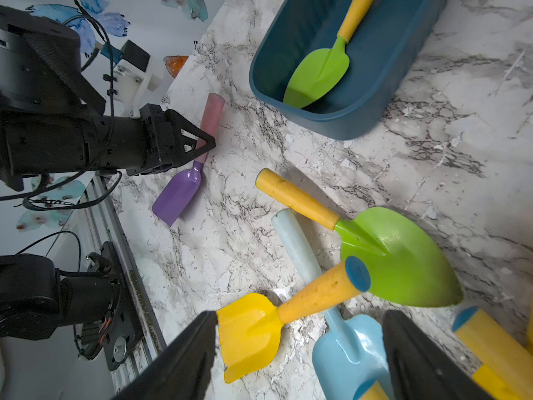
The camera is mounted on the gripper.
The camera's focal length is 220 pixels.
To line up with the light-blue shovel at 349,353, the gripper should sidestep right.
Toward the pink handle, the light-blue shovel at 349,353 must move in the image in this vertical direction: up.
the pink handle is the destination; in depth from the camera, the light-blue shovel at 349,353 goes farther
Carrying the light-blue shovel at 349,353 to the pink handle means a horizontal move to the left in the frame.
toward the purple shovel at 174,199, the camera-relative depth direction for the light-blue shovel at 349,353: farther
